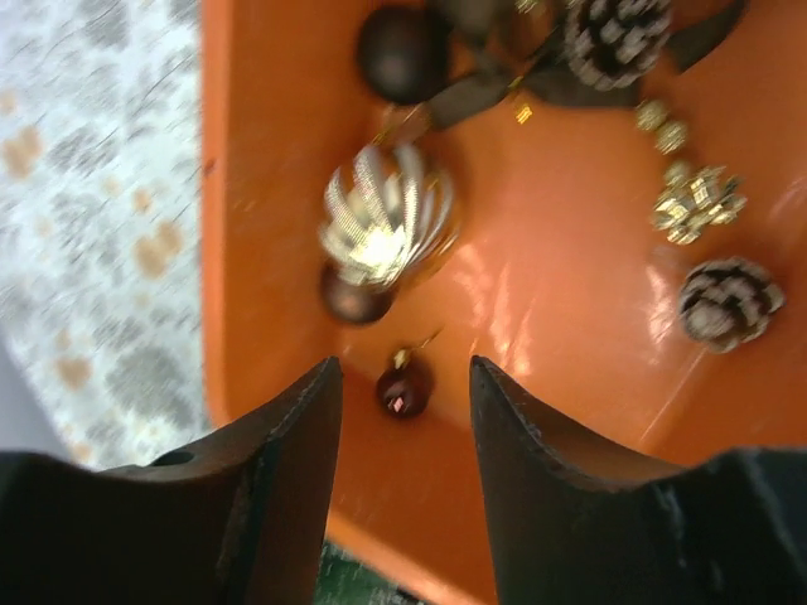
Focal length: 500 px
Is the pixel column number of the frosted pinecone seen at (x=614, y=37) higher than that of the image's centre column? yes
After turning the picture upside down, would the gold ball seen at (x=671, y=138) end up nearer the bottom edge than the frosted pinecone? no
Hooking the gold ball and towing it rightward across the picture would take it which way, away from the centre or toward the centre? away from the centre
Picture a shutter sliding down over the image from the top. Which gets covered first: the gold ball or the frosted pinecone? the frosted pinecone
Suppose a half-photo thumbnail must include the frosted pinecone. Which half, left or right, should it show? right
